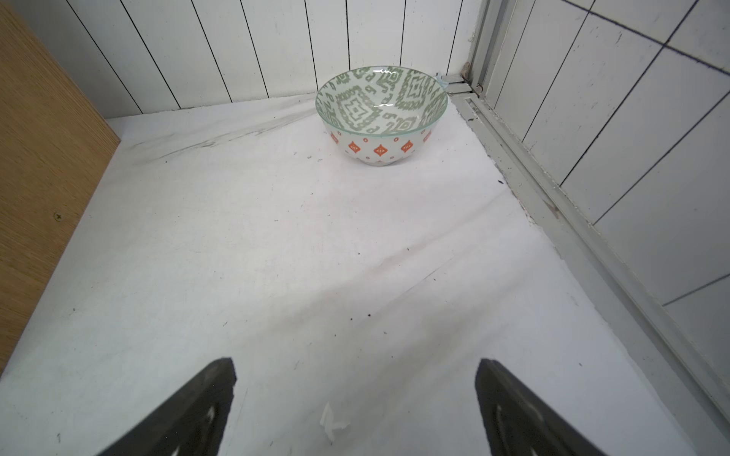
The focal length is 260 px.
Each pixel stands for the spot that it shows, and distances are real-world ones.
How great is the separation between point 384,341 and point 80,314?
216mm

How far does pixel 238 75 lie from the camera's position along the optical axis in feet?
1.20

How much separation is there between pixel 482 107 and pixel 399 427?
0.38 meters

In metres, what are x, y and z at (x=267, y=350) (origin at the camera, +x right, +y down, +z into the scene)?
(-0.057, 0.073, 0.162)

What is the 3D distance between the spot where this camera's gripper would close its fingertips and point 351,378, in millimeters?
65

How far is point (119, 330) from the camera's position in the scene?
0.570 feet

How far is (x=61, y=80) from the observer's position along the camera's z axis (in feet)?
0.81

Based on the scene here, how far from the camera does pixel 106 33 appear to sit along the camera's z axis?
1.026ft

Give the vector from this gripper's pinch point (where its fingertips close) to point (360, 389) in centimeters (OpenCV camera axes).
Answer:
(0.1, 3.6, 5.2)

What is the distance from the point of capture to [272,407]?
0.473 feet

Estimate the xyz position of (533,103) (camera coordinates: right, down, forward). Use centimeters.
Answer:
(21.9, -14.4, 31.5)

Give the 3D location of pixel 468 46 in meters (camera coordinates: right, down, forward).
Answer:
(0.171, -0.259, 0.390)

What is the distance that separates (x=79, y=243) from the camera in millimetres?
222

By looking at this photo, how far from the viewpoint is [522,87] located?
0.33 m

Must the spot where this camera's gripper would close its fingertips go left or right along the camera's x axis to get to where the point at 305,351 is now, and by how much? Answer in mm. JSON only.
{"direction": "left", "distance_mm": 33}

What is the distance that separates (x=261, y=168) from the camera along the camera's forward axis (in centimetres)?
26.9

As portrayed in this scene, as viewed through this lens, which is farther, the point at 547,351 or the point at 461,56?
the point at 461,56

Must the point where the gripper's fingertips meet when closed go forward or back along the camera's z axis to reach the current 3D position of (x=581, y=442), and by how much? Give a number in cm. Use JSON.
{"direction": "back", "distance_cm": 3.7}

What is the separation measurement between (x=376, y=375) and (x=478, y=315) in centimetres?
7.7

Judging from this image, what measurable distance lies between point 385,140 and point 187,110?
0.31 m

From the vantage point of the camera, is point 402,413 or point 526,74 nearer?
point 402,413

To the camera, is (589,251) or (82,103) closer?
(589,251)

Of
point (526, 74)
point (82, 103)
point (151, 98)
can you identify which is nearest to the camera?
point (82, 103)

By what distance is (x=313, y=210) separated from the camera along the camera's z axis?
9.04 inches

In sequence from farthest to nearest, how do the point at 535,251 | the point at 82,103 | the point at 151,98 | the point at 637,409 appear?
the point at 151,98, the point at 82,103, the point at 535,251, the point at 637,409

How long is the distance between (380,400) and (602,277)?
0.18m

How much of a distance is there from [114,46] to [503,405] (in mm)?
505
